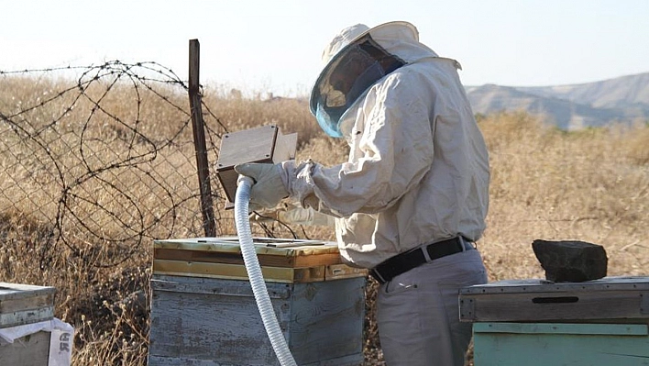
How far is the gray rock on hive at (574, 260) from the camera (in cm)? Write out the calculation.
Edges: (535, 256), (608, 258)
True span ≈ 22.9 cm
Apparent span = √((608 - 535)² + (258 - 256)²) = 73 px
Focal length ≈ 1750 px
Distance from the camera = focal length · true span / apparent span = 1750 · 22.9 / 73 = 549.0 cm
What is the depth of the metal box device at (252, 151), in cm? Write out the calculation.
Edges: (224, 190), (297, 133)
True span ≈ 34.5 cm
Apparent span = √((297 - 224)² + (190 - 133)²) = 93 px
Distance from the camera = focal length · true span / apparent span = 1750 · 34.5 / 93 = 649.2 cm
